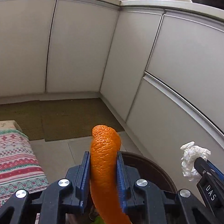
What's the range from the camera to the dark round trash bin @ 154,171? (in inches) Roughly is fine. The dark round trash bin @ 154,171 sits about 13 inches away.
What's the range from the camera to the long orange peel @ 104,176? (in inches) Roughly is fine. Roughly 4 inches.
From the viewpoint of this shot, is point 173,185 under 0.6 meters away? Yes
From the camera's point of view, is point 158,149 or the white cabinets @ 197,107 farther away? Point 158,149 lies farther out.
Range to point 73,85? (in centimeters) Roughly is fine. Close to 94 centimeters.
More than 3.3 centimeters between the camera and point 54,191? Yes
